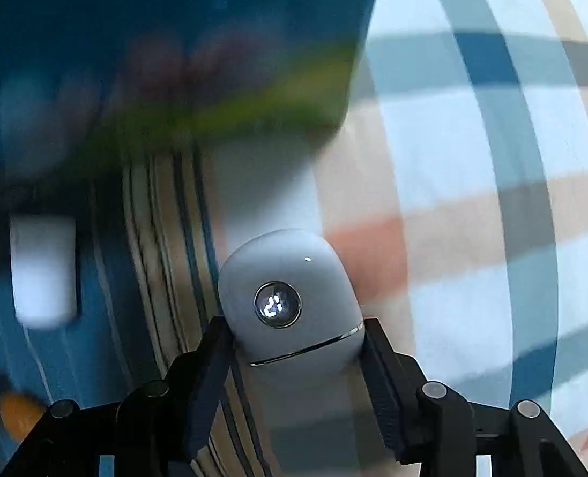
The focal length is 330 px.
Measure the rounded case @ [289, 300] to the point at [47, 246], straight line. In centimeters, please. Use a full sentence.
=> The distance separating the rounded case @ [289, 300] and the point at [47, 246] is roughly 10.1 cm.
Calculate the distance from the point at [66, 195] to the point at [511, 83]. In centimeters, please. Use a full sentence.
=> From the point at [66, 195] to the point at [511, 83] it is 19.4 cm.
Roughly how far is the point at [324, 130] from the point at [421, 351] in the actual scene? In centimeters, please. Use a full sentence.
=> The estimated distance from the point at [421, 351] to the point at [324, 130] is 8.8 cm.
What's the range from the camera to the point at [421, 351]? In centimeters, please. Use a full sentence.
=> The estimated depth of the point at [421, 351] from the camera is 11.2 cm.
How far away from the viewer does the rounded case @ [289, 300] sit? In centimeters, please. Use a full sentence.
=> The range from the camera to the rounded case @ [289, 300] is 10.1 cm.
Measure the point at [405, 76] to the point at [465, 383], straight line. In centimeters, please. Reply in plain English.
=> Straight-line distance, the point at [405, 76] to the point at [465, 383]: 12.2 cm.
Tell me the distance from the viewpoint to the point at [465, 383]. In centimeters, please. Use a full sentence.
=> The point at [465, 383] sits 11.1 cm from the camera.
